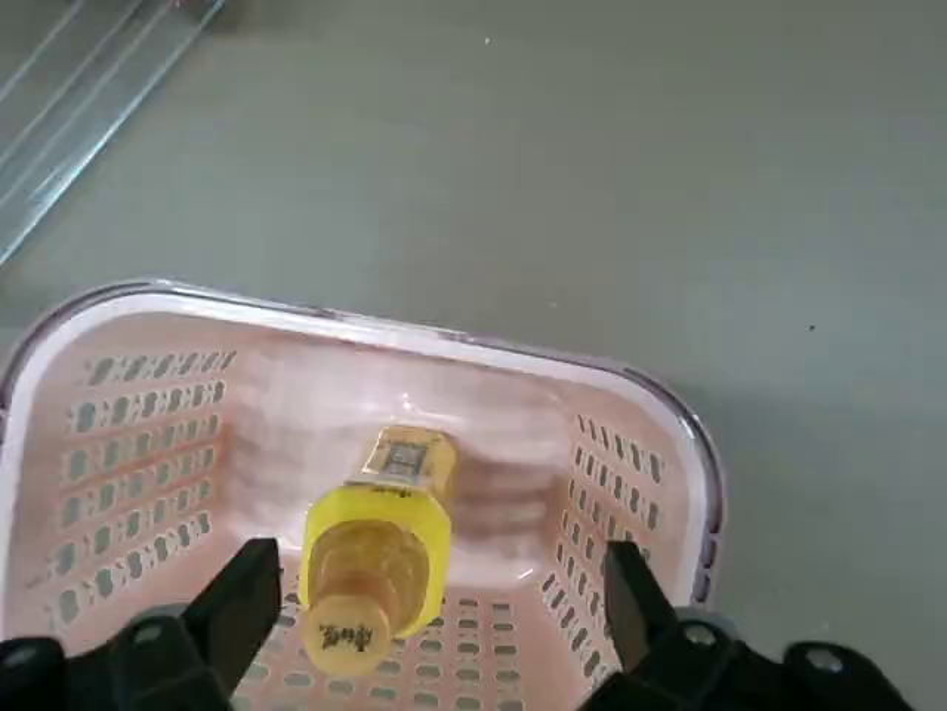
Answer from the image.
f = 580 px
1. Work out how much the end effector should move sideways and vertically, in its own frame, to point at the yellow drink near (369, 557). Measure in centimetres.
left 3.2 centimetres, then down 2.7 centimetres
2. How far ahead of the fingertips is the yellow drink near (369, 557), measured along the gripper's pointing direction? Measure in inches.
2.0 inches
